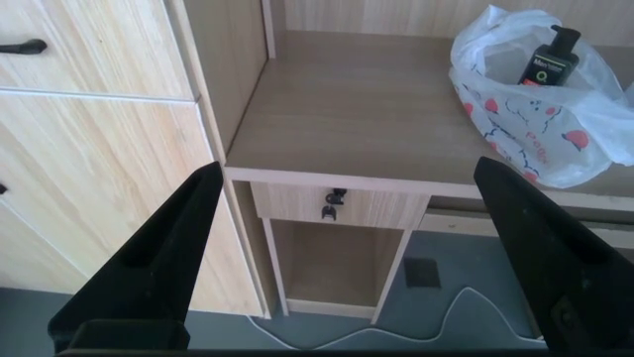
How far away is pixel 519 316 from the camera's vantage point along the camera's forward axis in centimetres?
97.6

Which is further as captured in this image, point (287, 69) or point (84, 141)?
point (287, 69)

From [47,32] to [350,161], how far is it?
380 millimetres

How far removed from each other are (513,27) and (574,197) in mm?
300

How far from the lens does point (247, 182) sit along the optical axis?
0.570 meters

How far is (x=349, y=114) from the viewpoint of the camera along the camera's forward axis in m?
0.545

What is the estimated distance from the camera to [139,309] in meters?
0.076

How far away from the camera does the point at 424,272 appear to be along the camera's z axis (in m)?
1.049

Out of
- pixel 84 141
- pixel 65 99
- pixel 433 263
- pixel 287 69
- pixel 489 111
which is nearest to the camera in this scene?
pixel 65 99

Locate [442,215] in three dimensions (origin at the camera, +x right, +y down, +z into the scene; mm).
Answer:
(200, 44, 527)

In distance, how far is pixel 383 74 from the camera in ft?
2.030

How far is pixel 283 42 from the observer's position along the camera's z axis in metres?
0.691

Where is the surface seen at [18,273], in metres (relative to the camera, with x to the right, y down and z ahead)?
(-0.778, 0.216, 0.841)

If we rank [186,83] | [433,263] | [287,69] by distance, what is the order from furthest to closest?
[433,263] → [287,69] → [186,83]

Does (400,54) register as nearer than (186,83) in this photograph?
No

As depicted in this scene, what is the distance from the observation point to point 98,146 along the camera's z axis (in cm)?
45.6

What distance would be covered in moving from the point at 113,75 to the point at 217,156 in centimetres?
15.5

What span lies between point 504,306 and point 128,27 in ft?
3.722

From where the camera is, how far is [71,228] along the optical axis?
63.6 cm

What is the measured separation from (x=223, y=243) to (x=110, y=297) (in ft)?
1.869

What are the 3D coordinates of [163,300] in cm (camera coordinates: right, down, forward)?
(-4.1, 2.9, 8.5)

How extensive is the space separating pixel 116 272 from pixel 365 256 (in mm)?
930

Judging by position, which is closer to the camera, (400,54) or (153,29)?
(153,29)
